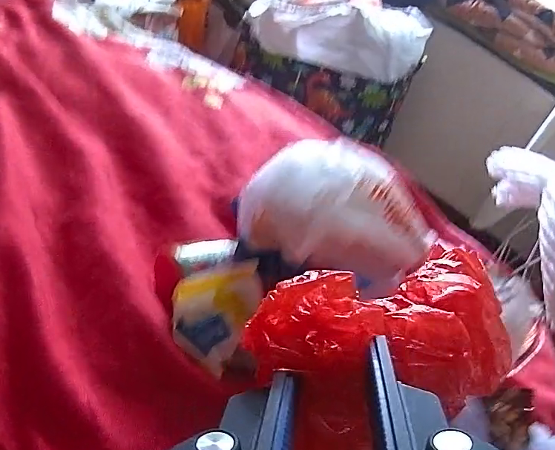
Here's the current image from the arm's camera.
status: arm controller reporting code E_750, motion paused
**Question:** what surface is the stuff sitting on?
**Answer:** The items are resting on a red cloth or blanket.

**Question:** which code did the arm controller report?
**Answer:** E_750

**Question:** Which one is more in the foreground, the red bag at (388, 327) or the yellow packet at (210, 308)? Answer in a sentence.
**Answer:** That would be the red bag.

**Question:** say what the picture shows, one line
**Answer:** A gripper's jaws are at a crinkled red plastic bag, with a white plastic bag and a yellow and white packet nearby on red fabric.

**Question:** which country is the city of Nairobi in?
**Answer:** Kenya

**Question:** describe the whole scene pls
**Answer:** A two-jawed gripper reaches in from the bottom edge toward a shiny red plastic bag on red fabric. A white plastic bag with orange-red printing and a yellow and white packet lie just beyond it. In the background there is a dark container with a colorful print and white material over its top, and the image is somewhat blurry.

